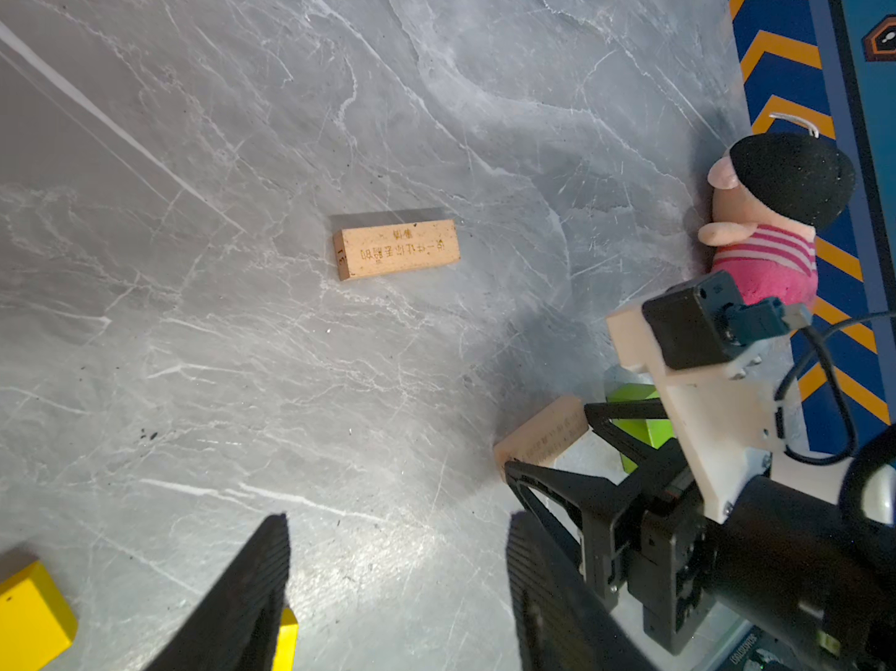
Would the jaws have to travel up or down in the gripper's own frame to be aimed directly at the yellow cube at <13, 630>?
Down
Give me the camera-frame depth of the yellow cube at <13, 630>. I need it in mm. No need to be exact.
147 millimeters
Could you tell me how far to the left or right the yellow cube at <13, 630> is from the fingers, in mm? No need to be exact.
Left 136 millimeters
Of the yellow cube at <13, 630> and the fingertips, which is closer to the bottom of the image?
The yellow cube at <13, 630>
